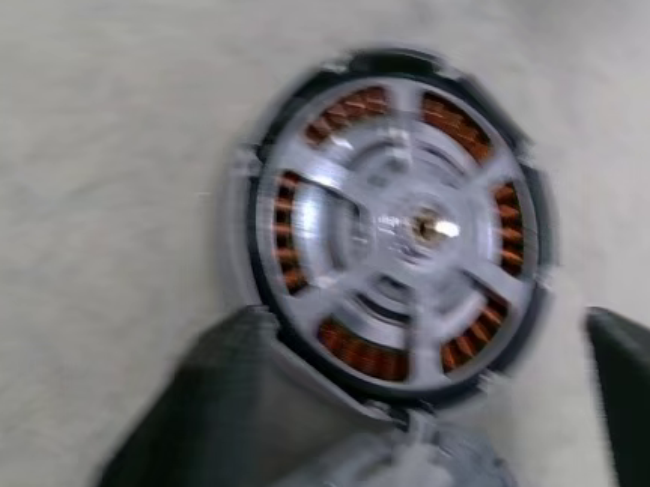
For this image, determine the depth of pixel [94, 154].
13 centimeters.

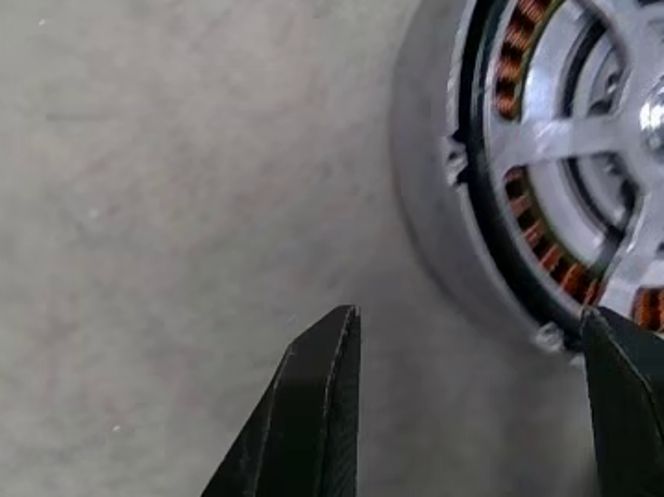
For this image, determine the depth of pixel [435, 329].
14 centimeters.

